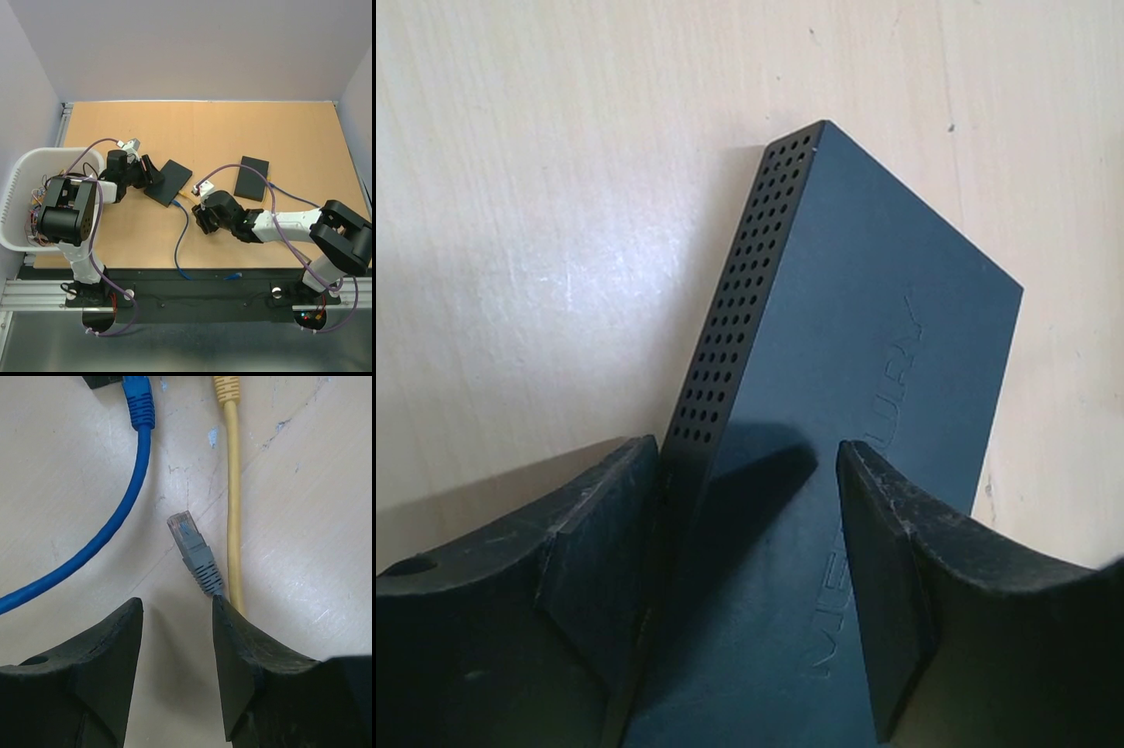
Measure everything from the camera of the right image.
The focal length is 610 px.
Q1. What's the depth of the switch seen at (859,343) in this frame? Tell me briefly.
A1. Roughly 6.2 inches from the viewpoint.

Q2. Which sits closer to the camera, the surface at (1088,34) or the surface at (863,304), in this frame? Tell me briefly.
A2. I'd say the surface at (863,304).

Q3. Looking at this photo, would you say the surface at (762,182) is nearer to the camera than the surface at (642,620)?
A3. no

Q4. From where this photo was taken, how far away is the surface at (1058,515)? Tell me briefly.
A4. The surface at (1058,515) sits about 10.6 inches away.

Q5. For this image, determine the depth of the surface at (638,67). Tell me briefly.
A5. About 5.8 inches from the camera.

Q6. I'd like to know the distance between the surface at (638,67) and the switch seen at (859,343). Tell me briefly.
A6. About 3.4 inches apart.

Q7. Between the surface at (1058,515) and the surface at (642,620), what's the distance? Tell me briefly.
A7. They're about 8.4 inches apart.

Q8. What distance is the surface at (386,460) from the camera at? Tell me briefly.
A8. Roughly 4.7 inches.

